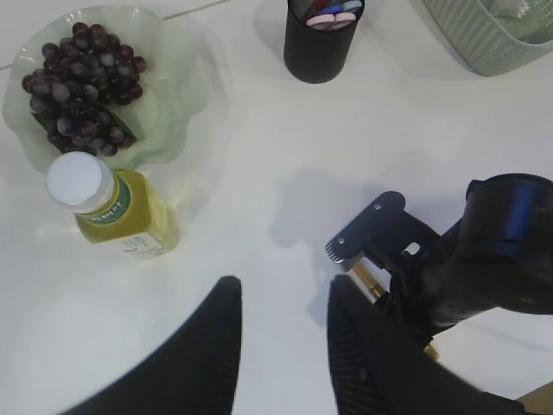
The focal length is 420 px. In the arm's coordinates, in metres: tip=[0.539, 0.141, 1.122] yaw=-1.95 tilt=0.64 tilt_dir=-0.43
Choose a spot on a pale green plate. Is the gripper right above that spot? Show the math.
Pale green plate: at (186, 104)
Spot straight below the gripper: (267, 308)
Error right in the image ~ -0.099 m
Error up in the image ~ 0.232 m
Image right, in the arm's axes = (cos(yaw), sin(yaw)) = (cos(-1.95), sin(-1.95)) = (-0.370, -0.929)
Image up, in the arm's axes = (-sin(yaw), cos(yaw)) = (0.929, -0.370)
Move = error right * image right + error up * image up = -0.099 * (-0.370, -0.929) + 0.232 * (0.929, -0.370) = (0.252, 0.006) m
Goal = tip + move = (0.539, 0.141) + (0.252, 0.006) = (0.791, 0.147) m
Length of the move = sqrt(0.252**2 + 0.006**2) = 0.252 m
Lined up (within 0.02 m)? 0.252 >= 0.02, so no
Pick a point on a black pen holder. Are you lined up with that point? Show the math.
Black pen holder: at (321, 44)
Spot straight below the gripper: (267, 308)
Error right in the image ~ 0.054 m
Error up in the image ~ 0.272 m
Image right, in the arm's axes = (cos(yaw), sin(yaw)) = (cos(-1.95), sin(-1.95)) = (-0.370, -0.929)
Image up, in the arm's axes = (-sin(yaw), cos(yaw)) = (0.929, -0.370)
Move = error right * image right + error up * image up = 0.054 * (-0.370, -0.929) + 0.272 * (0.929, -0.370) = (0.233, -0.151) m
Goal = tip + move = (0.539, 0.141) + (0.233, -0.151) = (0.772, -0.010) m
Length of the move = sqrt(0.233**2 + (-0.151)**2) = 0.278 m
Lined up (within 0.02 m)? 0.278 >= 0.02, so no
